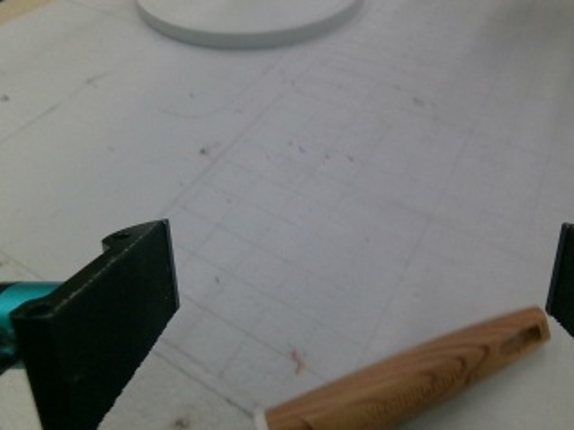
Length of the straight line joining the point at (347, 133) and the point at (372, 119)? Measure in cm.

2.2

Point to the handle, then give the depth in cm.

(409, 371), 14.1 cm

